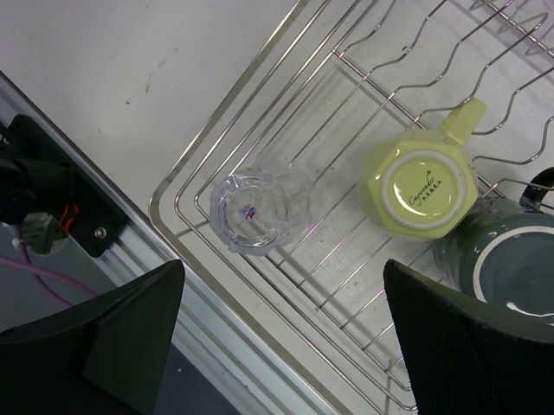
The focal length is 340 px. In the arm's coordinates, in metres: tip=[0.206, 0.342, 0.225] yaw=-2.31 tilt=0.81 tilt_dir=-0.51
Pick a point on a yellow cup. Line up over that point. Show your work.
Yellow cup: pixel (421, 186)
Spot straight below the gripper: (329, 211)
Offset right in the picture ≈ 0.069 m
Offset up in the picture ≈ 0.029 m
Picture right, in the arm's axes = (cos(yaw), sin(yaw)) = (cos(-2.31), sin(-2.31)) = (-0.674, -0.739)
Picture up, in the arm's axes = (-sin(yaw), cos(yaw)) = (0.739, -0.674)
Move = offset right × picture right + offset up × picture up = 0.069 × (-0.674, -0.739) + 0.029 × (0.739, -0.674) = (-0.025, -0.071) m
Goal = tip + move = (0.206, 0.342) + (-0.025, -0.071) = (0.181, 0.271) m
Distance to move = √((-0.025)² + (-0.071)²) = 0.075 m
Lined up before moving (within 0.02 m)? 0.075 ≥ 0.02, so no
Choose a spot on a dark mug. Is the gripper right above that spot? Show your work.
Dark mug: pixel (519, 259)
Spot straight below the gripper: (329, 211)
Offset right in the picture ≈ 0.134 m
Offset up in the picture ≈ -0.018 m
Picture right, in the arm's axes = (cos(yaw), sin(yaw)) = (cos(-2.31), sin(-2.31)) = (-0.674, -0.739)
Picture up, in the arm's axes = (-sin(yaw), cos(yaw)) = (0.739, -0.674)
Move = offset right × picture right + offset up × picture up = 0.134 × (-0.674, -0.739) + (-0.018) × (0.739, -0.674) = (-0.104, -0.087) m
Goal = tip + move = (0.206, 0.342) + (-0.104, -0.087) = (0.102, 0.255) m
Distance to move = √((-0.104)² + (-0.087)²) = 0.136 m
Lined up (within 0.02 m)? 0.136 ≥ 0.02, so no
